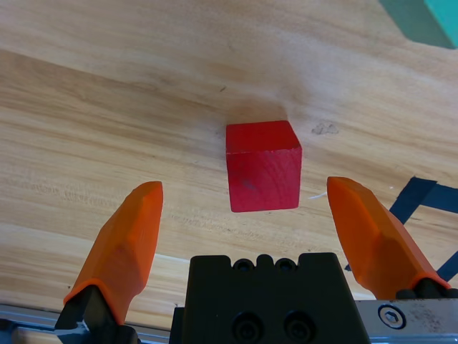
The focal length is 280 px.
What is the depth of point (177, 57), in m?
0.160
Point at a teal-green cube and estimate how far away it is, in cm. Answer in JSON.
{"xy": [422, 20], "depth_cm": 12.5}
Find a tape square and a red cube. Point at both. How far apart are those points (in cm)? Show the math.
Tape square: at (422, 208), depth ≈ 21.6 cm
Red cube: at (262, 174), depth ≈ 15.3 cm
Offset across the image ≈ 13.4 cm
Depth offset = 21.6 - 15.3 = 6.3 cm
Total distance = √(offset across the image² + depth offset²) = √(13.4² + 6.3²) = 14.8 cm
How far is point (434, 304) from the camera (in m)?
0.070
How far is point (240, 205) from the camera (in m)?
0.163
